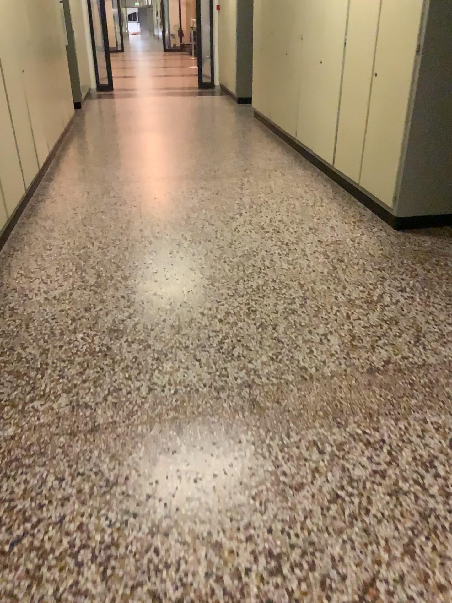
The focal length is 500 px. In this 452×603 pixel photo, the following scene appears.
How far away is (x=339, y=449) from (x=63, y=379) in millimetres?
1149

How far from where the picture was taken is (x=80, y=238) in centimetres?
348

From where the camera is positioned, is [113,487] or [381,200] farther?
[381,200]

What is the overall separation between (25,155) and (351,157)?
2613 mm

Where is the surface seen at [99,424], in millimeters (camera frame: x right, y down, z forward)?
(-472, 483, 1874)

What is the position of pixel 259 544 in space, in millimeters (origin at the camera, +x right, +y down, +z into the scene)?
(98, 717, 1441)

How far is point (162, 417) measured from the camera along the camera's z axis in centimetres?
191

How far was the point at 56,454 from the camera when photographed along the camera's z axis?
1.74m

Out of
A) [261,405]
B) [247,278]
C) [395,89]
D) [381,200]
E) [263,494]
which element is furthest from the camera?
[381,200]

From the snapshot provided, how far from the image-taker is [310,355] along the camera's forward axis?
225 centimetres

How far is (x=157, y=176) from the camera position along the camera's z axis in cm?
477

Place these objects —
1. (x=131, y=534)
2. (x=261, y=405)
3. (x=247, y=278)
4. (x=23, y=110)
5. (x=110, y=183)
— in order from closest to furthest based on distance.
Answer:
(x=131, y=534)
(x=261, y=405)
(x=247, y=278)
(x=23, y=110)
(x=110, y=183)

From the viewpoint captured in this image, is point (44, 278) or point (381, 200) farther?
point (381, 200)

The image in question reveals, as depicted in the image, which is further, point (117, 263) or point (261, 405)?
point (117, 263)

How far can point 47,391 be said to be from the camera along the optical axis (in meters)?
2.04

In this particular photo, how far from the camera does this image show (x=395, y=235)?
346cm

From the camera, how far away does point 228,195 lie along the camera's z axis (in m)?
4.28

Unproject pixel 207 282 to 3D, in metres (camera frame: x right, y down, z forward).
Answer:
(-0.10, -0.07, 2.87)

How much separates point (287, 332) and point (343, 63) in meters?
2.65

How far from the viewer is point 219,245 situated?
11.0 ft

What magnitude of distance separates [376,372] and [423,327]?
466mm

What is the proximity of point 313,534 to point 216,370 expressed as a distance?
0.84 meters

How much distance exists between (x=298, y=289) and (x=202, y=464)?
1336mm
